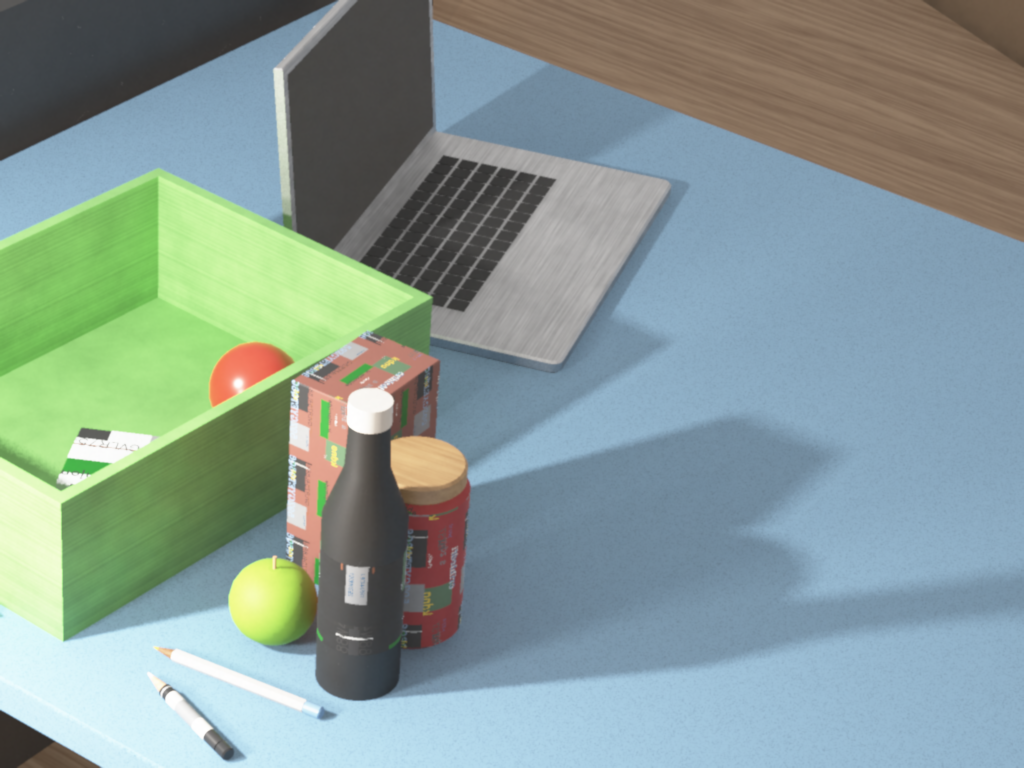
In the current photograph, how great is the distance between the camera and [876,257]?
2.639 meters

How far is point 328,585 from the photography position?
6.568 feet

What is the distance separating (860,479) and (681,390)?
0.597 feet

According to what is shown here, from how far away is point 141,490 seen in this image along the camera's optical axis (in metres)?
2.082

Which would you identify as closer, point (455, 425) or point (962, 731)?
point (962, 731)

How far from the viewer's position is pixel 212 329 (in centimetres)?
244.9

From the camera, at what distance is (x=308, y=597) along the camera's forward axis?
2.069 metres

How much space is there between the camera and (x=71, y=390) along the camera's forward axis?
2353mm

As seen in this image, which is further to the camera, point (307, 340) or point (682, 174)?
point (682, 174)

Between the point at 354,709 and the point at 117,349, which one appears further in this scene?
the point at 117,349

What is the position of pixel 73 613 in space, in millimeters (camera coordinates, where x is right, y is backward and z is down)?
(-312, -2073, 163)

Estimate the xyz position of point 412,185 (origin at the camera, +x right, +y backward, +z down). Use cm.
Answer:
(-9.1, -267.0, -18.2)

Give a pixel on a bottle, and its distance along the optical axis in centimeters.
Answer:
(362,561), 197.9 centimeters

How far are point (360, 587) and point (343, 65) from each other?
0.656m

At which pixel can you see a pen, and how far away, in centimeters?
[193,719], 199.8 centimeters

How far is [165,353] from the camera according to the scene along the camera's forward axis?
94.93 inches

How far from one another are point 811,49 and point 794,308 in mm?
2288

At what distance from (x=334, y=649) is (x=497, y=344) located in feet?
1.587

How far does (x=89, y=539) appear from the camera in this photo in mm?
2055
